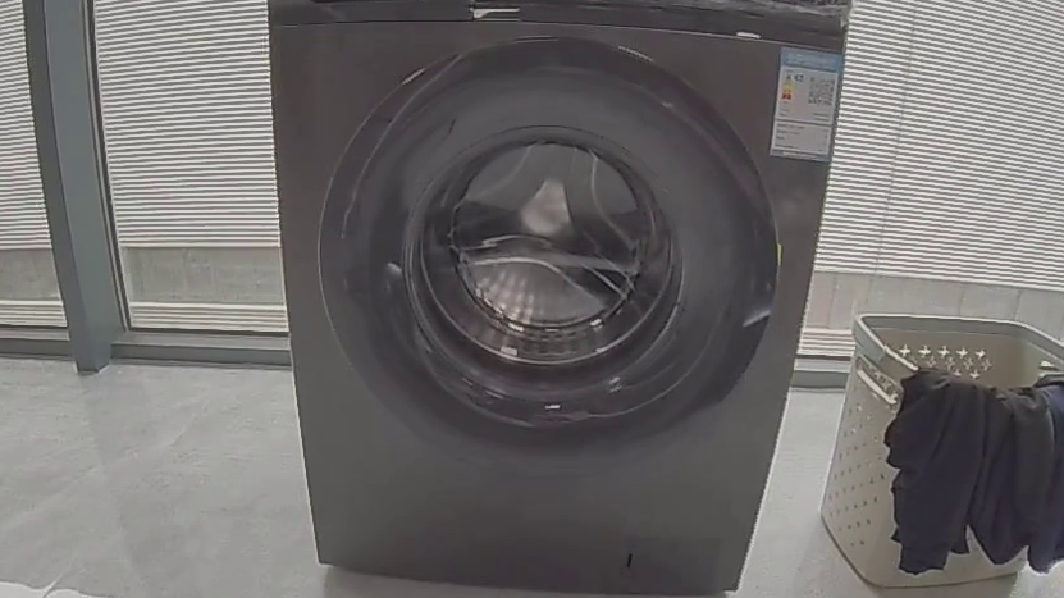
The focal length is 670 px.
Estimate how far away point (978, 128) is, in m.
1.31
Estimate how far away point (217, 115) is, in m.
1.38
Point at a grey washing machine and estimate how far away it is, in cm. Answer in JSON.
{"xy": [552, 126], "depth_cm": 63.3}
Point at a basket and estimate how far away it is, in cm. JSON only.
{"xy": [919, 343], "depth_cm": 96.4}
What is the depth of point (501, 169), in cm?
67.9
